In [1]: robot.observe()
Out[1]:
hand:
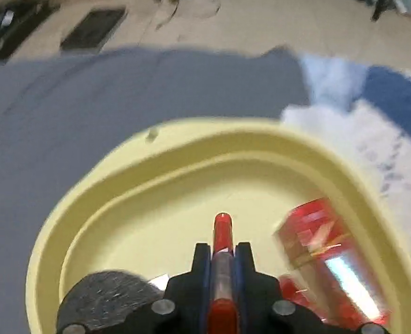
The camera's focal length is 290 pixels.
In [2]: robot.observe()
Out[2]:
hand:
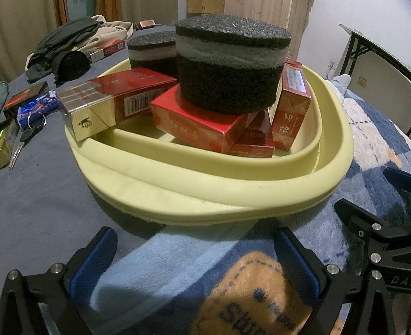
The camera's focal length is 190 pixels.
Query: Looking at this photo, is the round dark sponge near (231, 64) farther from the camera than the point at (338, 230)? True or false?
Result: False
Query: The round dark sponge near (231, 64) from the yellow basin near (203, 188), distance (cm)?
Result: The 3D distance between the round dark sponge near (231, 64) and the yellow basin near (203, 188) comes to 5.6 cm.
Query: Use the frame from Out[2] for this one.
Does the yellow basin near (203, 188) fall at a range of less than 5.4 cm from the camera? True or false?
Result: False
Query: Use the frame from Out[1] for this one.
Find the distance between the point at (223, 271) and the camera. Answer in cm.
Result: The point at (223, 271) is at a depth of 10.6 cm.
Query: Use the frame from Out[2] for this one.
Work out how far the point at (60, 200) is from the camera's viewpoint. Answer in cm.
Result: The depth of the point at (60, 200) is 11.8 cm.
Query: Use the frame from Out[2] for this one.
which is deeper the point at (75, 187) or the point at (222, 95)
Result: Given the point at (75, 187) and the point at (222, 95), the farther one from the lens is the point at (75, 187).
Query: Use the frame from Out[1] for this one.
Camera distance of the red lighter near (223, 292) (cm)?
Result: Along the camera's viewing axis, the red lighter near (223, 292) is 9.3 cm out.
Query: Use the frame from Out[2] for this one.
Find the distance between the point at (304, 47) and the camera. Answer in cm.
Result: The point at (304, 47) has a depth from the camera of 143.5 cm.
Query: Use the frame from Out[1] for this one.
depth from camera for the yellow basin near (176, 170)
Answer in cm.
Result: Seen from the camera, the yellow basin near (176, 170) lies at a depth of 20.7 cm.
